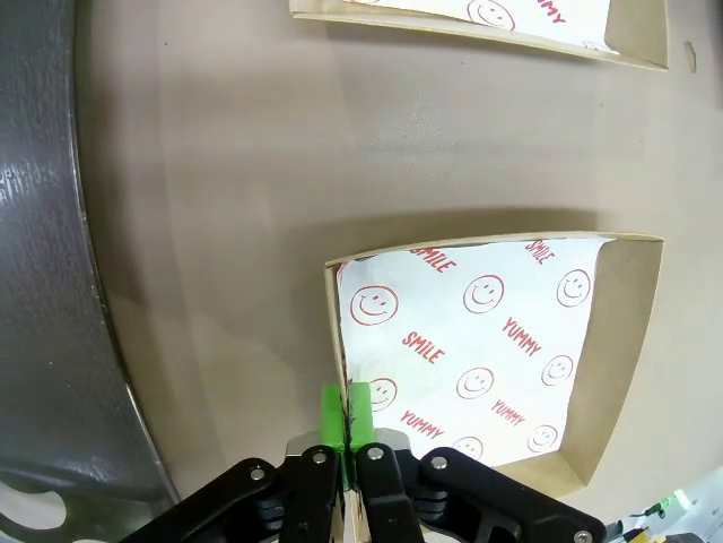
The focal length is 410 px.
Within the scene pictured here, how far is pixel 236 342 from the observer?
0.16 meters

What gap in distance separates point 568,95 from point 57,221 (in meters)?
0.20

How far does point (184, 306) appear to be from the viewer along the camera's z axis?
14.8cm

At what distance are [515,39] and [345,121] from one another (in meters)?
0.07

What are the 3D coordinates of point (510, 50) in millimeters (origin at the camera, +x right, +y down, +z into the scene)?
(54, -82, 126)

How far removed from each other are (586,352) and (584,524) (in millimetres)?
128

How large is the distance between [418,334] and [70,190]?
0.15 m

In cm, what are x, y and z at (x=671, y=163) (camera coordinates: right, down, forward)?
(14.7, -5.3, 14.8)

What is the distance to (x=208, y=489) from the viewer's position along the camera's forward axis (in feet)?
0.27

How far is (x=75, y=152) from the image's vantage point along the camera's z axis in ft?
0.39

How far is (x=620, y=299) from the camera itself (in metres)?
0.15

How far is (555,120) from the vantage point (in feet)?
0.45

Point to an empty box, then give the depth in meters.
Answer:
[475,362], 0.171 meters

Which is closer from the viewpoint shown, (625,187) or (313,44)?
(313,44)

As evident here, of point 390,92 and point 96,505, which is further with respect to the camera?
point 96,505

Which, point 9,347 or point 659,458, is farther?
point 659,458

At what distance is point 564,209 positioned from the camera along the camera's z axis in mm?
151

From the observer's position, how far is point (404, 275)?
15.1 centimetres
